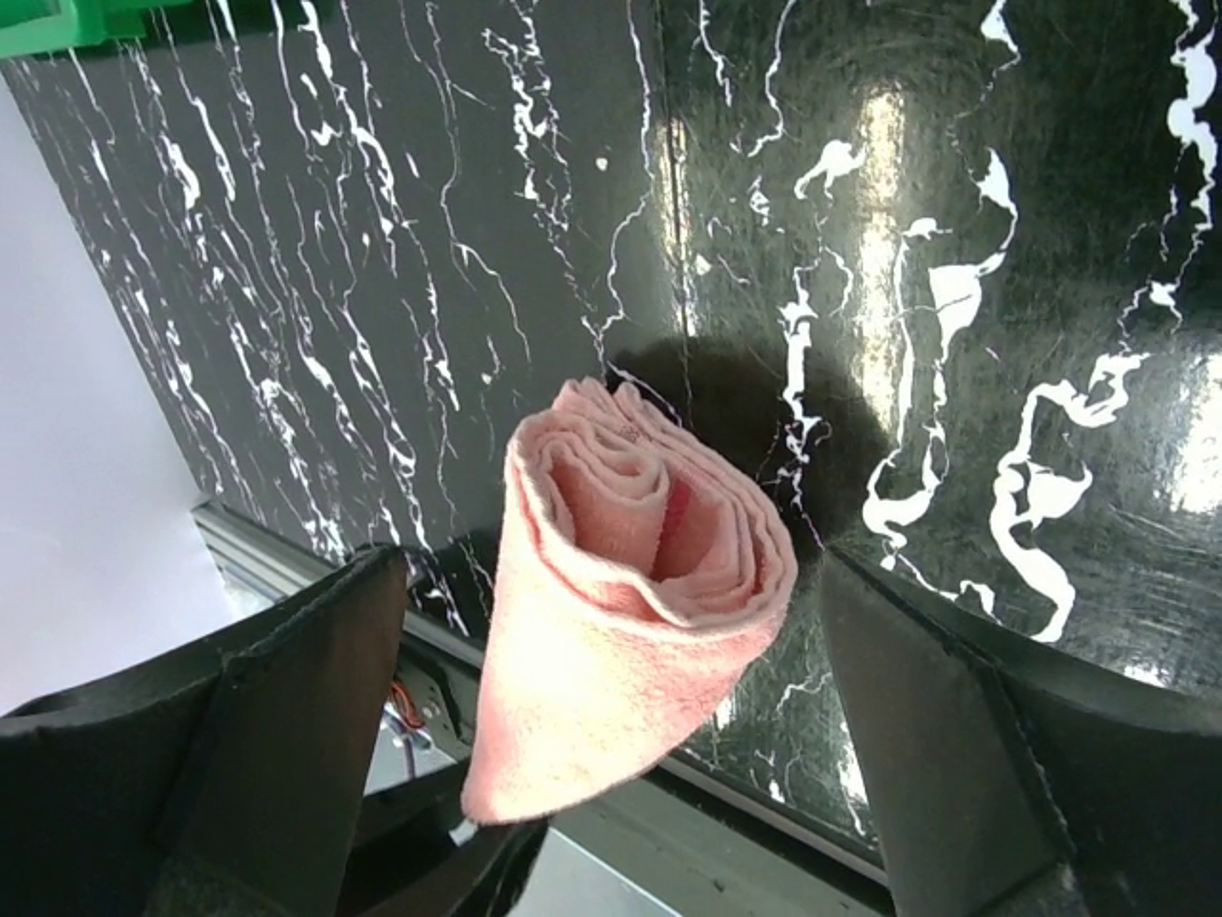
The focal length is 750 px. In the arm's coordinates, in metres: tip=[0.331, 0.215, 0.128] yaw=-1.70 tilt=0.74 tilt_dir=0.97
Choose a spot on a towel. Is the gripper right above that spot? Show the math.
Towel: at (646, 572)
Going straight down, the gripper lands at: (856, 369)
Offset right in the picture ~ -0.036 m
Offset up in the picture ~ -0.060 m
Picture right, in the arm's axes = (cos(yaw), sin(yaw)) = (cos(-1.70), sin(-1.70)) = (-0.129, -0.992)
Picture up, in the arm's axes = (-sin(yaw), cos(yaw)) = (0.992, -0.129)
Move = offset right * picture right + offset up * picture up = -0.036 * (-0.129, -0.992) + (-0.060) * (0.992, -0.129) = (-0.055, 0.043) m
Goal = tip + move = (0.331, 0.215) + (-0.055, 0.043) = (0.276, 0.258) m
Length of the move = sqrt((-0.055)**2 + 0.043**2) = 0.070 m
Lined up (within 0.02 m)? 0.070 >= 0.02, so no
